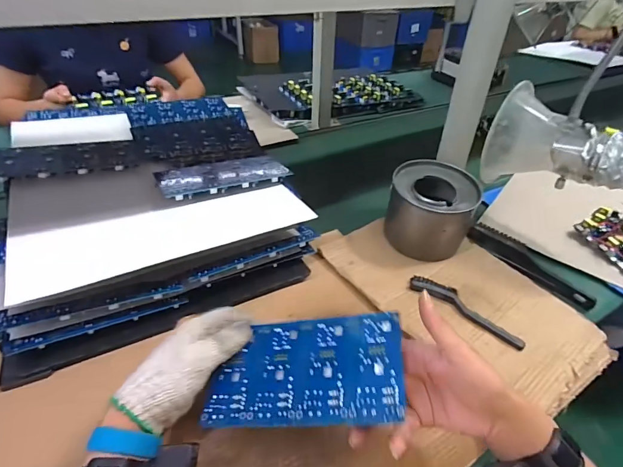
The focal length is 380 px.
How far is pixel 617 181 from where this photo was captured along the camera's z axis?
1.725ft

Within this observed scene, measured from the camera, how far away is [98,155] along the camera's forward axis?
635 millimetres

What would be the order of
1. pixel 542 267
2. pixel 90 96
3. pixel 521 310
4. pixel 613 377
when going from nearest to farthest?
pixel 521 310, pixel 542 267, pixel 90 96, pixel 613 377

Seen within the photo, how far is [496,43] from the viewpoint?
1.760 ft

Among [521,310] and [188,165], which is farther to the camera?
[188,165]

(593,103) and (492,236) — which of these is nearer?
(492,236)

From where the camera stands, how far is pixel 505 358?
48.3 cm

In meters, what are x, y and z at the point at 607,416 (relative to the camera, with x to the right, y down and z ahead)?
(1.092, 0.675, 1.338)

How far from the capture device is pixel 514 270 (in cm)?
60.0

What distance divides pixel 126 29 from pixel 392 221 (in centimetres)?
89.4

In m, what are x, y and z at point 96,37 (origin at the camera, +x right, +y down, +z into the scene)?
(-0.540, -0.494, 0.997)

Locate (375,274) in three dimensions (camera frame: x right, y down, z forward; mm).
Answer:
(99, 64, 582)

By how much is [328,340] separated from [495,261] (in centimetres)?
38.0

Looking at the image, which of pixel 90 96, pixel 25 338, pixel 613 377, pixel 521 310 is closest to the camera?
pixel 25 338

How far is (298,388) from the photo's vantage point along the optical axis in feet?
1.173

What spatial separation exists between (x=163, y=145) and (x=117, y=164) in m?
0.089

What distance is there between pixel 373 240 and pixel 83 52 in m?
0.897

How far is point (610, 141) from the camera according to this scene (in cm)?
53.1

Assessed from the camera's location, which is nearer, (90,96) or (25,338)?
(25,338)

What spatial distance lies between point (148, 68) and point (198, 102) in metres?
0.388

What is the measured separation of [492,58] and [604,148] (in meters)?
0.211

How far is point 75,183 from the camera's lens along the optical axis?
58.2 centimetres

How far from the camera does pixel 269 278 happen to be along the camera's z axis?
573 millimetres
